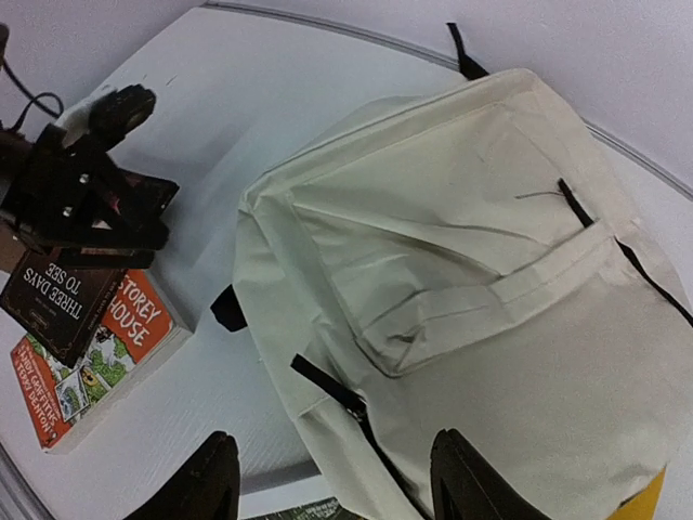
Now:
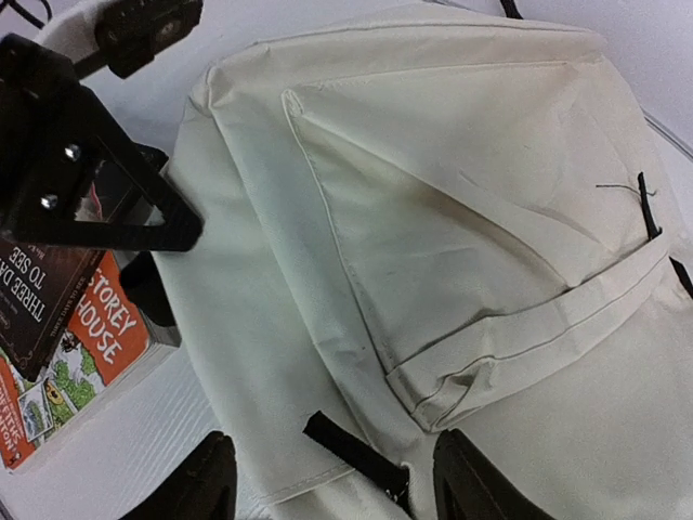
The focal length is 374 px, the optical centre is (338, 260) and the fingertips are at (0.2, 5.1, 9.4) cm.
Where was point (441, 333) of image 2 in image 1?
[387, 309]
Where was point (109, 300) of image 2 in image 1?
[137, 298]
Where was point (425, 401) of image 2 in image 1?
[381, 354]
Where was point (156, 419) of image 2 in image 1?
[180, 397]
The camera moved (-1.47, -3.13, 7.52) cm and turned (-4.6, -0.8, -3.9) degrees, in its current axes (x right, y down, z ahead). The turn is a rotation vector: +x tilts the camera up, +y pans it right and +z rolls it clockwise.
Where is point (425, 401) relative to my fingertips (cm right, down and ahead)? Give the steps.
In image 1: (381, 354)
Lens distortion: too large to triangulate
Estimated depth ≈ 18.0 cm
Right of the camera ≈ 4.4 cm
Down from the camera ≈ 7.2 cm
Offset = (right, down, depth) − fingertips = (4.4, 7.2, 18.0) − (0.2, 5.1, 9.4) = (4.2, 2.1, 8.6) cm
Would closing now pinch that exact spot? no
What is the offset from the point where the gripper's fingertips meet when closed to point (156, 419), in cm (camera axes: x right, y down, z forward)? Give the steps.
In image 1: (180, 397)
Lens distortion: too large to triangulate
Estimated depth ≈ 22.9 cm
Right of the camera ≈ -13.0 cm
Down from the camera ≈ 11.4 cm
Offset = (right, down, depth) − fingertips = (-13.0, 11.4, 22.9) − (0.2, 5.1, 9.4) = (-13.2, 6.3, 13.5) cm
Would closing now pinch that exact spot? no
